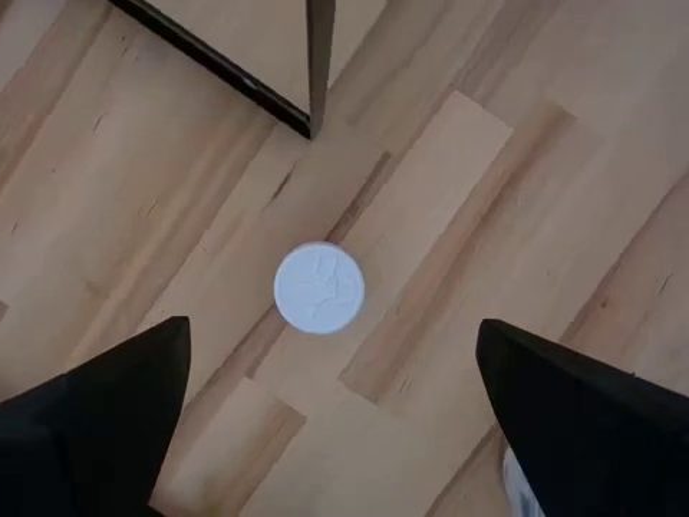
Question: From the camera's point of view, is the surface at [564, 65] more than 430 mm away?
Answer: No

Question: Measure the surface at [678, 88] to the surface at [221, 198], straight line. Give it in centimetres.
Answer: Approximately 26.6 cm.

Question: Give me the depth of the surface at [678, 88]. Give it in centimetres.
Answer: Approximately 27.9 cm.

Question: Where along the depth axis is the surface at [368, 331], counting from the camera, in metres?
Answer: Its depth is about 0.275 m.

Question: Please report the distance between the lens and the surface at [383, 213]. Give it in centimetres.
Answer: I'd estimate 27.1 cm.

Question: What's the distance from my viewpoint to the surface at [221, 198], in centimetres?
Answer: Roughly 26.4 cm.

